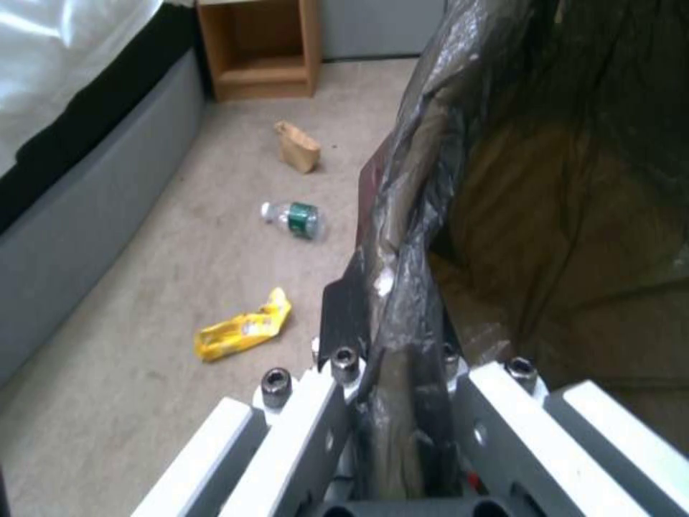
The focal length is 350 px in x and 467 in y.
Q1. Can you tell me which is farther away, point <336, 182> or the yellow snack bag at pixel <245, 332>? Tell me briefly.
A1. Point <336, 182> is farther.

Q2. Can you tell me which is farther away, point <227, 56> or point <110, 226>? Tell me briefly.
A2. Point <227, 56> is farther.

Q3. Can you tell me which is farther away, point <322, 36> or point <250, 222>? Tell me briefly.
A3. Point <322, 36> is farther.

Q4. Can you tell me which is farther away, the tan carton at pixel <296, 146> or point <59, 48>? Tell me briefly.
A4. The tan carton at pixel <296, 146> is farther.

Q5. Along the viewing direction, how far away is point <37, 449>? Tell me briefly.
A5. 576 mm.

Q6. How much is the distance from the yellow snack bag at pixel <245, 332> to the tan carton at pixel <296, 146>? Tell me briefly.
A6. Approximately 505 mm.

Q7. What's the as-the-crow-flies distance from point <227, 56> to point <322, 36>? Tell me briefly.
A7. Roughly 408 mm.

